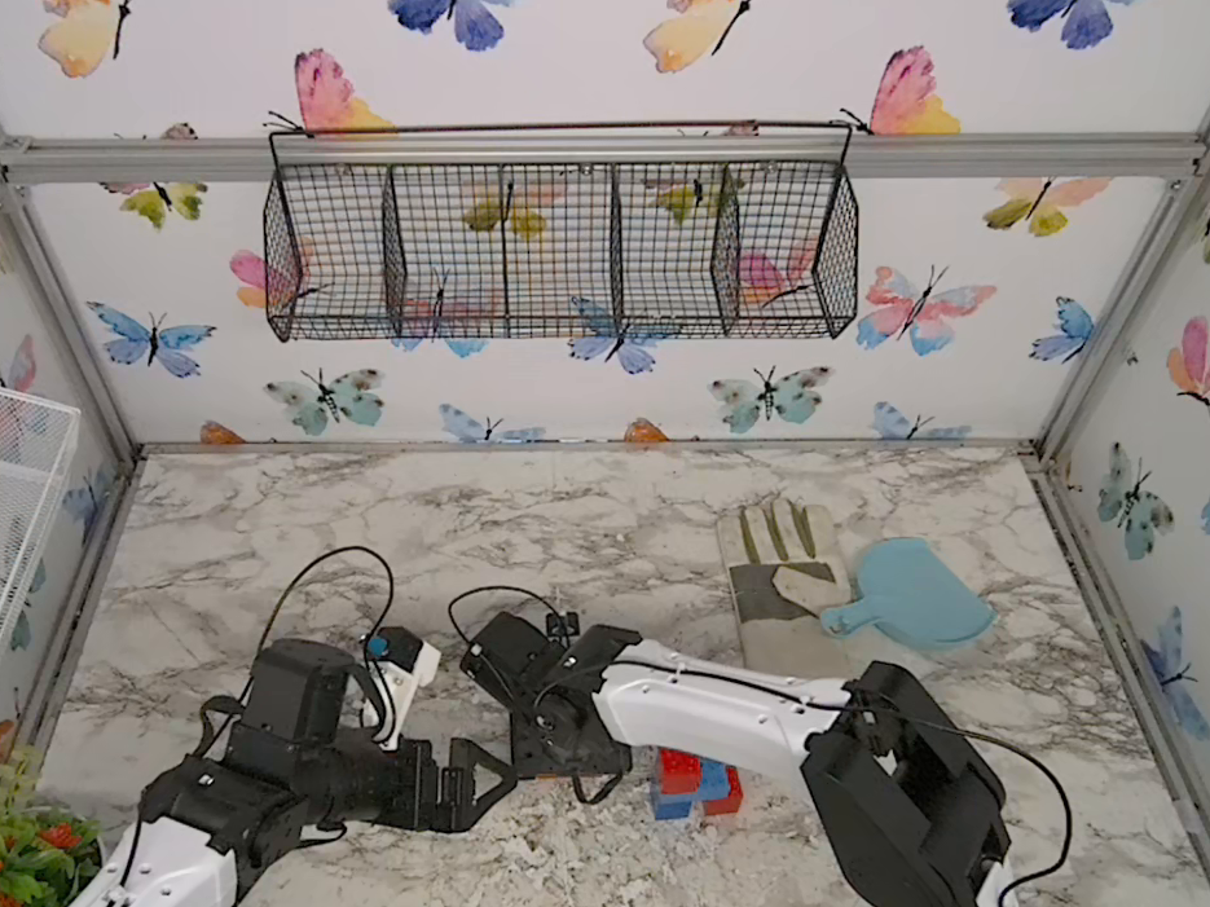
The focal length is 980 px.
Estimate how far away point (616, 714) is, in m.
0.674
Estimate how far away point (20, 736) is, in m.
1.037
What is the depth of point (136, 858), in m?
0.529
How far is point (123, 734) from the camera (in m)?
0.985
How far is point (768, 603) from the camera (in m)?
1.071
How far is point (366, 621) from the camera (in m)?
1.070
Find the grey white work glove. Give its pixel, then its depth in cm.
(801, 545), 112.3 cm
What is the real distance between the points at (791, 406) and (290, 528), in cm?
63.8
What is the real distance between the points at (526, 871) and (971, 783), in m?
0.452
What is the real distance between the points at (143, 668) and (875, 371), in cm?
90.1
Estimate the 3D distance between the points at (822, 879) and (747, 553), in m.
0.373
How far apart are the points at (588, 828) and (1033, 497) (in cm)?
71.0
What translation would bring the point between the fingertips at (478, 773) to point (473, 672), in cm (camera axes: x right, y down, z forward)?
-0.3, -8.4, -1.2
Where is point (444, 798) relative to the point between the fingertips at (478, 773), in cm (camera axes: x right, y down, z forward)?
-1.8, -0.4, -9.4
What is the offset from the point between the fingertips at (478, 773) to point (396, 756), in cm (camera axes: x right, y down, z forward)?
-5.5, -3.2, -8.3
